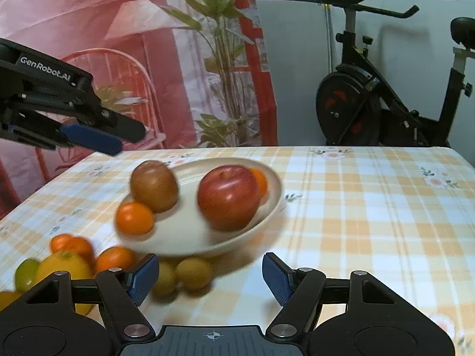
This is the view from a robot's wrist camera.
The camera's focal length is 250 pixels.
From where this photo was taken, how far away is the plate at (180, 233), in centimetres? In this image, the depth of the plate at (180, 233) is roughly 26.4 centimetres.
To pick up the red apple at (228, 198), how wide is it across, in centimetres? The span of the red apple at (228, 198) from edge to edge is 5.7 centimetres.
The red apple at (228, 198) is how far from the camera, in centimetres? The red apple at (228, 198) sits 21.3 centimetres from the camera.
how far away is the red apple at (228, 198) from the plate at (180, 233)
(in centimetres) Straight-line distance, the plate at (180, 233) to the red apple at (228, 198): 7.9 centimetres.
